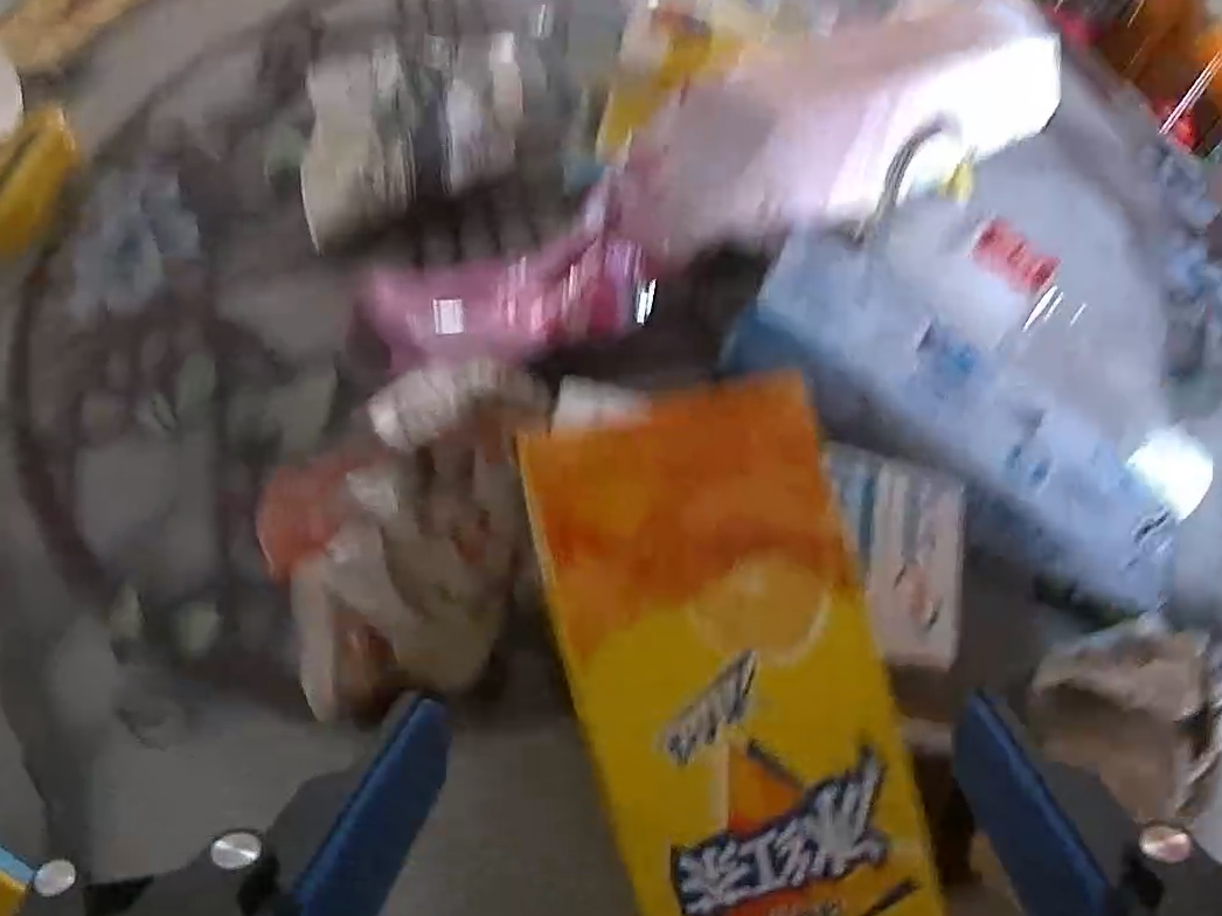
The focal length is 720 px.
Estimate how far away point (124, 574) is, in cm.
17.7
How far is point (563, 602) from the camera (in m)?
0.126
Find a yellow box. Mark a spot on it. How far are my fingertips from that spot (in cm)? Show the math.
Where the fingertips would meet: at (701, 691), depth ~ 13.1 cm
Yellow box: at (730, 691), depth ~ 12.7 cm
Ahead = object depth - fingertip depth = 12.7 - 13.1 = -0.4 cm
Right of the fingertips ~ 0.5 cm
Down from the fingertips ~ -0.1 cm
Straight-line distance = sqrt(ahead**2 + right**2 + down**2) = sqrt((-0.4)**2 + 0.5**2 + (-0.1)**2) = 0.6 cm
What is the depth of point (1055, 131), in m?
0.349
